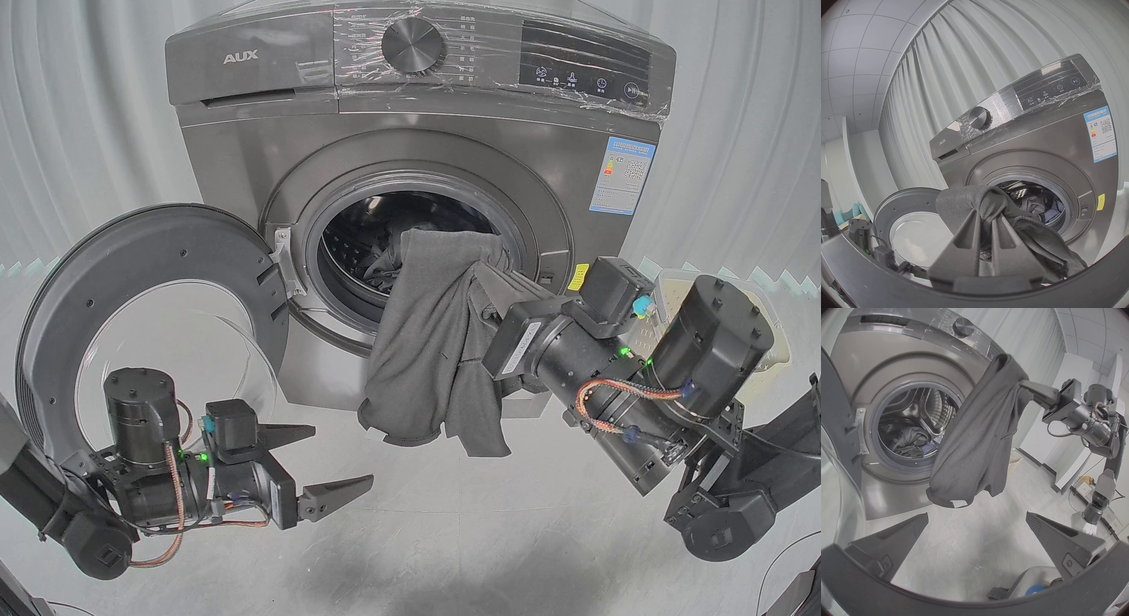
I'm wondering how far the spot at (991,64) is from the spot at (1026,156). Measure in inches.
approx. 33.4 inches
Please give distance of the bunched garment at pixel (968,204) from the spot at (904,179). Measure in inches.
approx. 112.0 inches
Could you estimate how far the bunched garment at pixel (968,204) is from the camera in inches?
approx. 3.3 inches
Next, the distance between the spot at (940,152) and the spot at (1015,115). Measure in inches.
approx. 12.0 inches
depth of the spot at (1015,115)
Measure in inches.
approx. 8.5 inches
